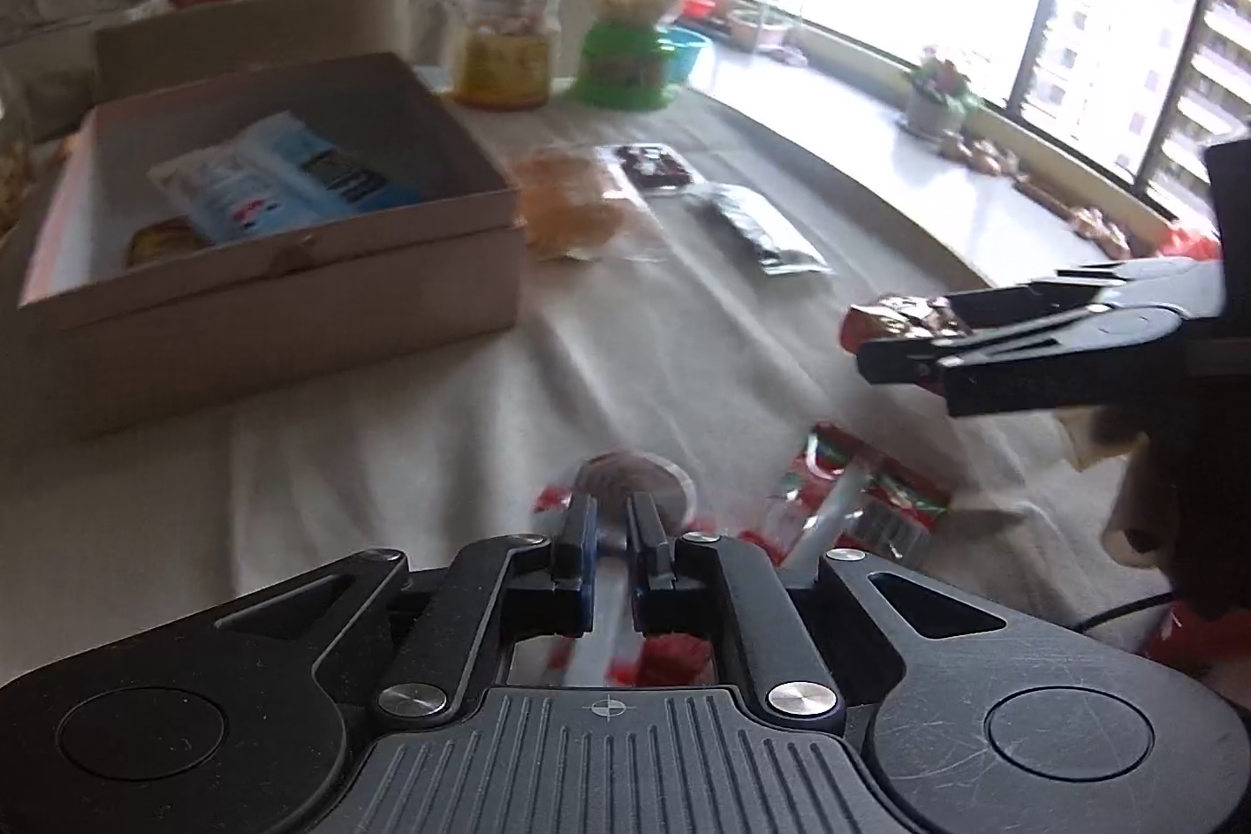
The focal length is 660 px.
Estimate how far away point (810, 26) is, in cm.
301.8
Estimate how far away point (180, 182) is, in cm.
27.5
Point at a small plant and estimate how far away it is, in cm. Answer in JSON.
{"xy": [940, 96], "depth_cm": 230.3}
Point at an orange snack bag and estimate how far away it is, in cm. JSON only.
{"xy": [572, 198], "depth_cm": 32.4}
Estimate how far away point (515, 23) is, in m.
0.46
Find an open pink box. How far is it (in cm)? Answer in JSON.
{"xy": [276, 269], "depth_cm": 21.1}
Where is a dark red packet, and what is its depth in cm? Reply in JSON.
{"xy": [652, 163], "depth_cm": 43.5}
